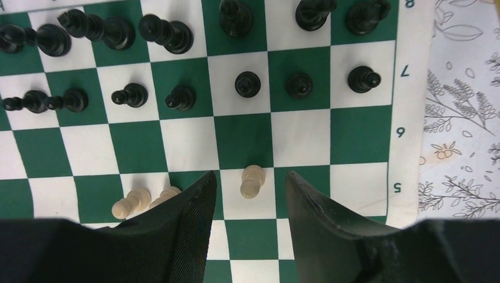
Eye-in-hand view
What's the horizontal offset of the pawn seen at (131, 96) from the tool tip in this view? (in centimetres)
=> Approximately 7.3cm to the left.
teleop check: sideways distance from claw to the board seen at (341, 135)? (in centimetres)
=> Something like 5.7cm to the right.
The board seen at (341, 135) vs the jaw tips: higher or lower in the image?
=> In the image, the board seen at (341, 135) appears higher than the jaw tips.
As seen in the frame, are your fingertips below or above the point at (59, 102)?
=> In the frame, the fingertips are below the point at (59, 102).
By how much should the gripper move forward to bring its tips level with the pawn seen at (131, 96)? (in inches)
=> 1.6in forward.
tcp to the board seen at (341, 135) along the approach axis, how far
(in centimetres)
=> About 2.6cm along the axis.
